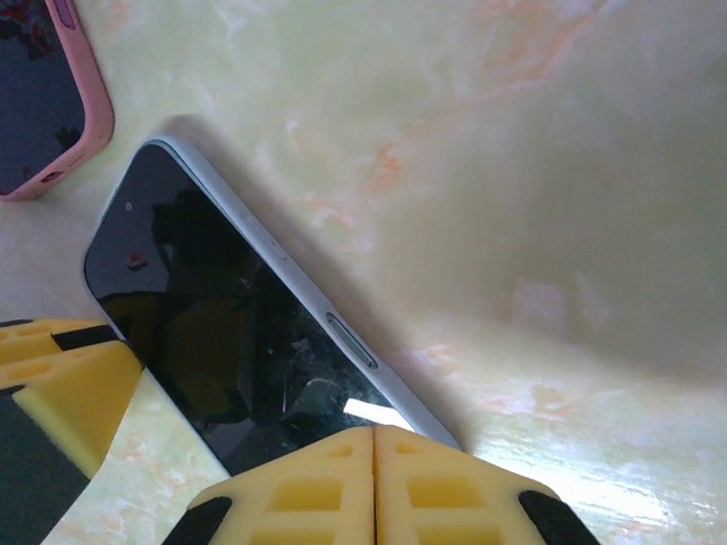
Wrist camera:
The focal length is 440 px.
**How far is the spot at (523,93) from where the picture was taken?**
112 mm

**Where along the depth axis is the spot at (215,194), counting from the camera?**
139 mm

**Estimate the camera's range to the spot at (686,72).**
98 mm

